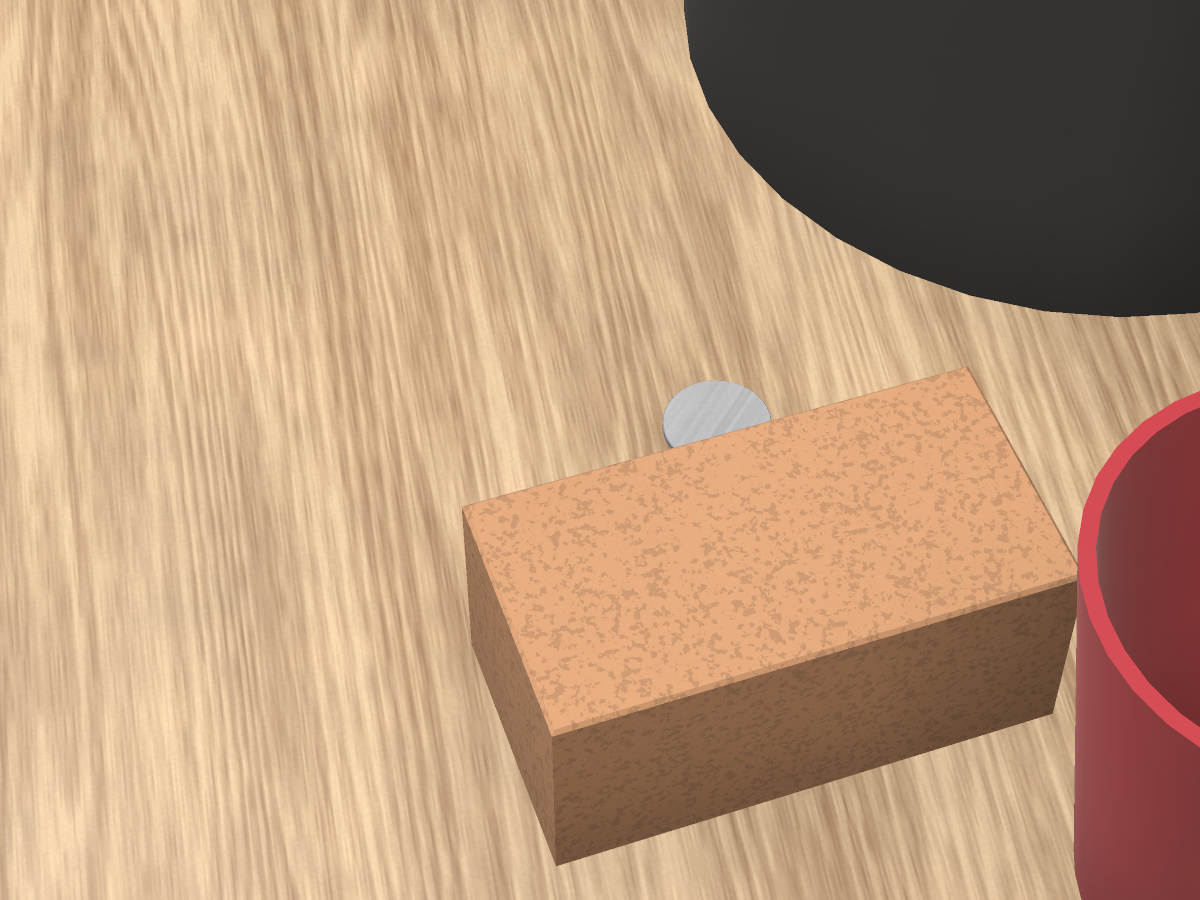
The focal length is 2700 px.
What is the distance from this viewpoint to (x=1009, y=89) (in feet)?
1.805

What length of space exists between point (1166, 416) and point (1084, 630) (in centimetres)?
4.2

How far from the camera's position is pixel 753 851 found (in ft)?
1.700

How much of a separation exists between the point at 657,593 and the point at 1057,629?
0.255 feet

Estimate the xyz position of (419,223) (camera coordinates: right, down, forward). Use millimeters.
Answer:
(-41, -52, 618)

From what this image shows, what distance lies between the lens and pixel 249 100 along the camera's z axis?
642mm

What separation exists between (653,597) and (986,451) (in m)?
0.072

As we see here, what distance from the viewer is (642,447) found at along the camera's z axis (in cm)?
57.8

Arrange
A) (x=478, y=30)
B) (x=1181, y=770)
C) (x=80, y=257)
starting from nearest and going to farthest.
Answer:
(x=1181, y=770) < (x=80, y=257) < (x=478, y=30)

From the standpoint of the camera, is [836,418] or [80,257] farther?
[80,257]

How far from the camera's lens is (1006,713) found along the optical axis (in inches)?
20.84

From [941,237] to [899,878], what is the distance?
0.498 feet

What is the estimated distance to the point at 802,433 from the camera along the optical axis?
0.519 meters

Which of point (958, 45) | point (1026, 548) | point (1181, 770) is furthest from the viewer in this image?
point (958, 45)

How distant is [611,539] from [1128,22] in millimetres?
145

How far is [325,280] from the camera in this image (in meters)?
0.607

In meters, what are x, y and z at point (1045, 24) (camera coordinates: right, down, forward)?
(0.088, -0.084, 0.533)

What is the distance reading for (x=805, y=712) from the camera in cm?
50.2

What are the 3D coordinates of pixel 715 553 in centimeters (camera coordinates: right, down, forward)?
(2.1, 1.9, 50.1)

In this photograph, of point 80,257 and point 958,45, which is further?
point 80,257

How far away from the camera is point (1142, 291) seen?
1.946 feet

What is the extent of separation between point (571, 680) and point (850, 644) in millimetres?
51
